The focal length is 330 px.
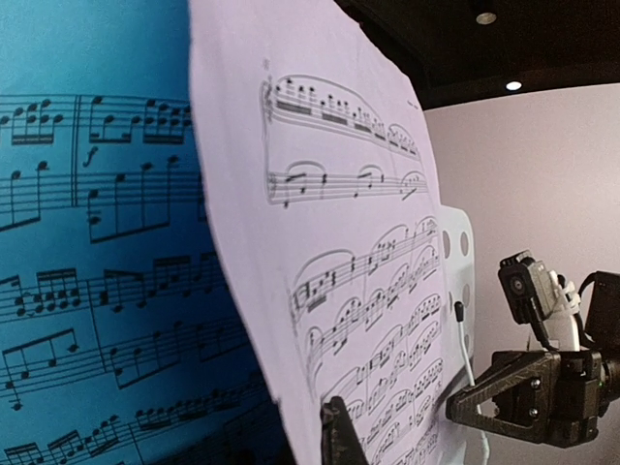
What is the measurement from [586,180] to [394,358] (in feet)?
1.84

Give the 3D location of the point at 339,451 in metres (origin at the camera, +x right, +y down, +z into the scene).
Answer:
(0.005, 0.047, 0.063)

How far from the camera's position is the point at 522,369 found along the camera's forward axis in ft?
0.58

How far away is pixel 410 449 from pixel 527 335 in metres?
0.53

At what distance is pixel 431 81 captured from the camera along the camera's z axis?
280.6 cm

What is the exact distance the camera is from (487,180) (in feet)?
1.86

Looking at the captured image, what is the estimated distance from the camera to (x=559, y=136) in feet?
1.52

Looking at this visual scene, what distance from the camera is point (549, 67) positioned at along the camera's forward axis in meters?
2.08

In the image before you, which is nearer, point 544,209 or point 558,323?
point 558,323

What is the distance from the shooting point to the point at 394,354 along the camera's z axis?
140 mm

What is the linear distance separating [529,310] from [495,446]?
0.62 metres

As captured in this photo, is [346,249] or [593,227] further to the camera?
[593,227]

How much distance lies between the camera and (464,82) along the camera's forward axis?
8.908 ft

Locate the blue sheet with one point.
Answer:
[97, 242]

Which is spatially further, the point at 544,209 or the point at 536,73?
the point at 536,73

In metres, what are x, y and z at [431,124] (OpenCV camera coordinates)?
(0.239, -0.249, 0.631)

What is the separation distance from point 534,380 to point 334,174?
0.20m

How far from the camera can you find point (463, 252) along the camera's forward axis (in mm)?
235
